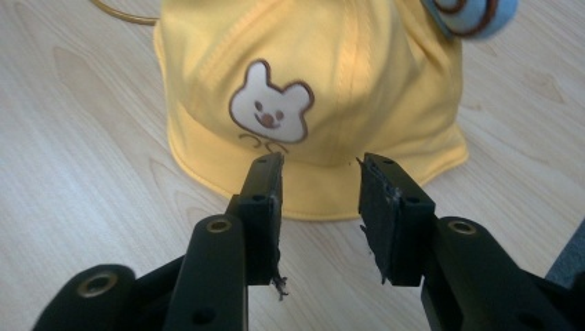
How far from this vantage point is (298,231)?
0.205 metres

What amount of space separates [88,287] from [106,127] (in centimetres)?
19.6

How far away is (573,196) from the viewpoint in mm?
231

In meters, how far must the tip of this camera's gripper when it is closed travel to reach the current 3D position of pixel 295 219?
0.099

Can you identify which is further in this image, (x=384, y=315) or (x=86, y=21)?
(x=86, y=21)

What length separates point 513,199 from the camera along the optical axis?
22.6cm

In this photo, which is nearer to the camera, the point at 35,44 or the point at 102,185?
the point at 102,185

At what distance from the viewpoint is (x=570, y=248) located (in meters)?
0.217

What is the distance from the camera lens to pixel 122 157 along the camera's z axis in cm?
21.1

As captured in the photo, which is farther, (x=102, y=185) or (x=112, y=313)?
(x=102, y=185)

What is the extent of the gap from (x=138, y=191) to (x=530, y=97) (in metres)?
0.327

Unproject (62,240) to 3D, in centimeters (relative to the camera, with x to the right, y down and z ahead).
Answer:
(-14.7, 4.8, 19.1)

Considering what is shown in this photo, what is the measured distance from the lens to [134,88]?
22.9cm

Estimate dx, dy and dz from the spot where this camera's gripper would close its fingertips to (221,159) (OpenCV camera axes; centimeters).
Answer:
(-5.5, -1.3, 8.3)

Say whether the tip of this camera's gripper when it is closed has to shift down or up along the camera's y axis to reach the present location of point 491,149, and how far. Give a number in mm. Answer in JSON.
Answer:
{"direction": "up", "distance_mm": 22}

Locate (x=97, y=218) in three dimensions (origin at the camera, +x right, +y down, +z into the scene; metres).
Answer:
(-0.128, 0.035, 0.196)

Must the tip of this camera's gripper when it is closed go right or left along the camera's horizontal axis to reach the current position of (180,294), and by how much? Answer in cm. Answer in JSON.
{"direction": "left", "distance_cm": 2.8}

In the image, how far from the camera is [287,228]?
0.205 meters

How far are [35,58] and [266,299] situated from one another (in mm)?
253

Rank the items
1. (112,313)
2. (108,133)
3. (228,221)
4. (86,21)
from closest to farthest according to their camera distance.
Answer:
(112,313)
(228,221)
(108,133)
(86,21)

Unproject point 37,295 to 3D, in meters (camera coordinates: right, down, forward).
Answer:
(-0.153, 0.078, 0.180)

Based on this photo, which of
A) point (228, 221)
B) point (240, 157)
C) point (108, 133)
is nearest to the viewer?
point (228, 221)

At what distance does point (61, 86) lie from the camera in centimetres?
22.5

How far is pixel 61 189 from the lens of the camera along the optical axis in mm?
201

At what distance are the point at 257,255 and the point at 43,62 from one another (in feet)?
0.848

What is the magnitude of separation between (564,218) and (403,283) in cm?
22.7

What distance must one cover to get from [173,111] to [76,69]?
9.6cm
